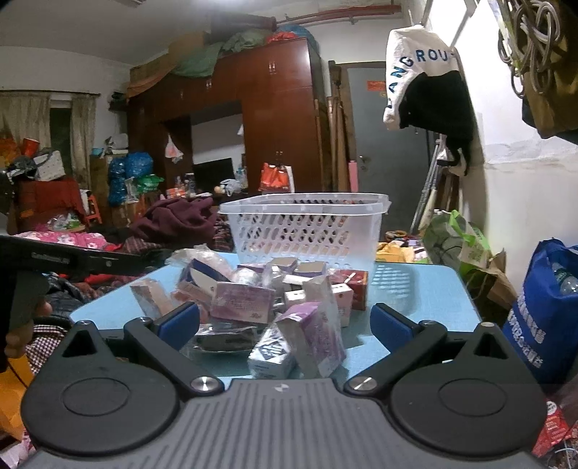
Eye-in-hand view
1. Taking depth into account, what's the distance between the point at <77, 149> and the point at <353, 328>?
That's roughly 414.2 centimeters.
2. Give a pixel on the white perforated plastic basket, and its distance along the optical axis in centimeters.
<307, 231>, 41.1 centimeters
3. Locate a white-and-blue box with one point.
<271, 355>
4. what is distance of the light blue table at <419, 289> to the camera
Looks like 38.2 centimeters.
